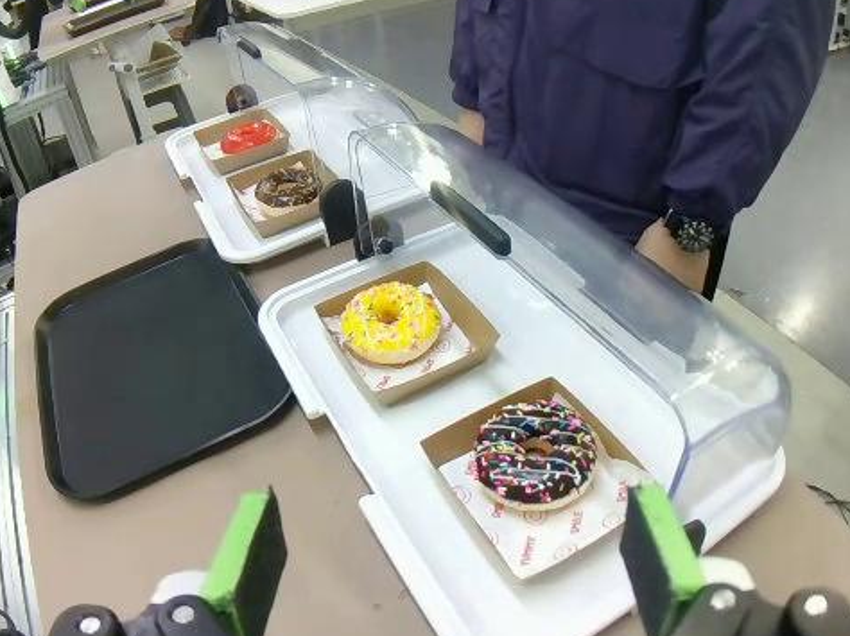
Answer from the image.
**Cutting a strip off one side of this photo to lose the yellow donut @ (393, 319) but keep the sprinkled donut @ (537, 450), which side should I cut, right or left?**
left

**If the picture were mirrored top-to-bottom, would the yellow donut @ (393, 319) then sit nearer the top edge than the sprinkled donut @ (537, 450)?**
no

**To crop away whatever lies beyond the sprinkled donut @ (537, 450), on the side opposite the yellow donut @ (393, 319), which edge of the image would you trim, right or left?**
right

